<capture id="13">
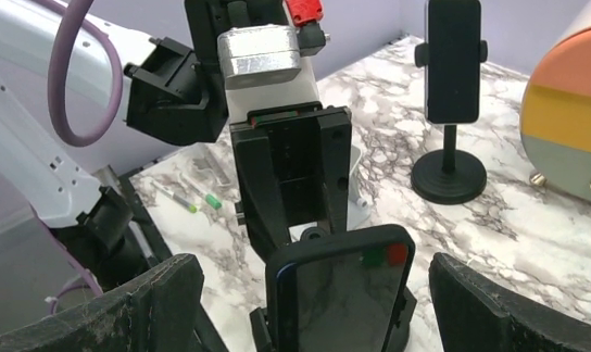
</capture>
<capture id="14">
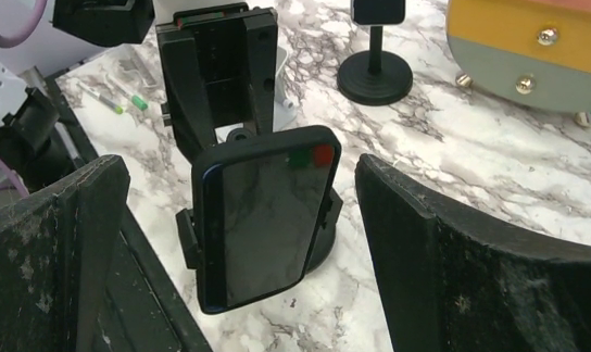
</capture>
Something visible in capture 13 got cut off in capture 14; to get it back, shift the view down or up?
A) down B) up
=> B
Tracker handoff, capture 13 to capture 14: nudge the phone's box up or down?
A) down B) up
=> B
